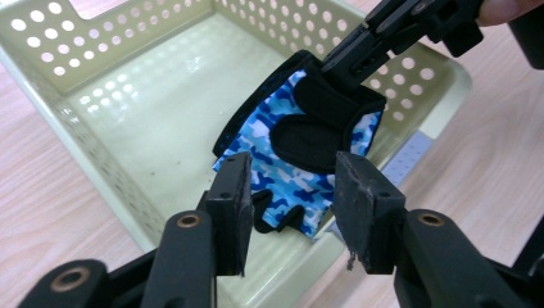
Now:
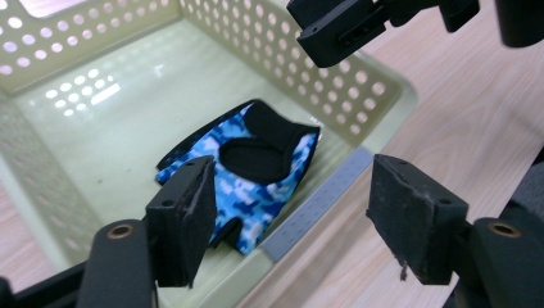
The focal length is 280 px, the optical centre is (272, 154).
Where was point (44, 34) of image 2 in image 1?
[92, 35]
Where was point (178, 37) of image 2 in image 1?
[213, 32]
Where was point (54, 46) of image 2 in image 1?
[100, 47]
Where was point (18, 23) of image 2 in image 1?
[70, 26]
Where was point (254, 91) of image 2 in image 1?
hidden
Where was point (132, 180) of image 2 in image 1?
[183, 172]
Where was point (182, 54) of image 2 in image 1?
[219, 48]
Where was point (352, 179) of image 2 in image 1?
[414, 163]
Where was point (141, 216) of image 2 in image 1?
[195, 206]
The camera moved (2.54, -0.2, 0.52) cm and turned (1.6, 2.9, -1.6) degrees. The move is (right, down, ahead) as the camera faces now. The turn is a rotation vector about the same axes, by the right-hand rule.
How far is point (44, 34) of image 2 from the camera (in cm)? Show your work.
Same point in image 1: (92, 35)
Lens distortion: small
Corrected for the turn = (92, 35) rotated by (-1.6, -2.9, 1.6) degrees = (77, 35)
Parallax in x = 77 - 44 = 33 px
Pixels from centre = 77 - 272 = -195 px
Depth = (focal length × move right - pixels from centre × move ahead) / parallax = (280 × 2.54 - (-195) × 0.52) / 33 = (711.2 - (-101.4)) / 33 = 812.6 / 33 = 24.6 cm
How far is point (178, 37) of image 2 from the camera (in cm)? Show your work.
Same point in image 1: (213, 32)
Lens distortion: small
Corrected for the turn = (213, 32) rotated by (-1.6, -2.9, 1.6) degrees = (202, 38)
Parallax in x = 202 - 178 = 24 px
Pixels from centre = 202 - 272 = -70 px
Depth = (focal length × move right - pixels from centre × move ahead) / parallax = (280 × 2.54 - (-70) × 0.52) / 24 = (711.2 - (-36.4)) / 24 = 747.6 / 24 = 31.2 cm
